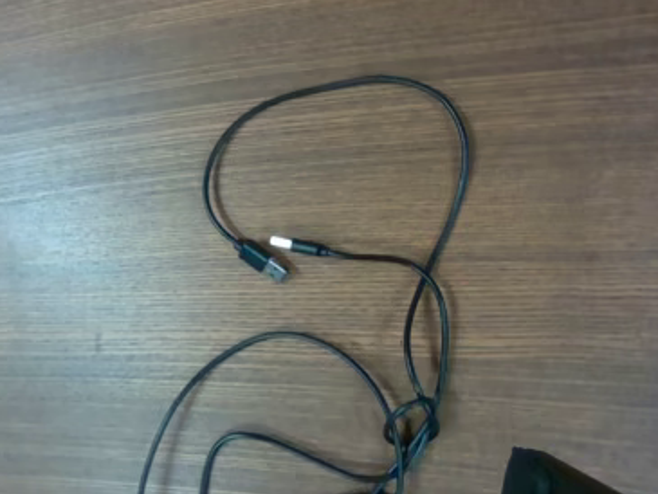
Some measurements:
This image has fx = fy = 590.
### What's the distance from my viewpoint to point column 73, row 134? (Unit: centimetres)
36.4cm

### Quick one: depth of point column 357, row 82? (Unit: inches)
13.5in

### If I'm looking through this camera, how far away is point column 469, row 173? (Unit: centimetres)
33.3cm

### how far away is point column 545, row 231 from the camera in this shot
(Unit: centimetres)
32.6cm

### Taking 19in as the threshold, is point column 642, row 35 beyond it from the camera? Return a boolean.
false

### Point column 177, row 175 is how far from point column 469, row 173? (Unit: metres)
0.169m

